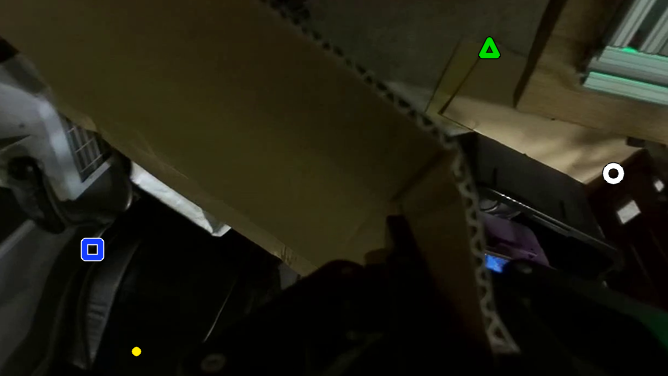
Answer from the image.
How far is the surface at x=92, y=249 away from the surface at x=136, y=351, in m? 0.37
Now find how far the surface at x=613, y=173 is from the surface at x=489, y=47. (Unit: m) 0.56
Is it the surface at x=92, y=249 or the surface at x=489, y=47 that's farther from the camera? surface at x=92, y=249
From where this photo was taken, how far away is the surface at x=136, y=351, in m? 1.21
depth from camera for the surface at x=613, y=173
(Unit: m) 1.21
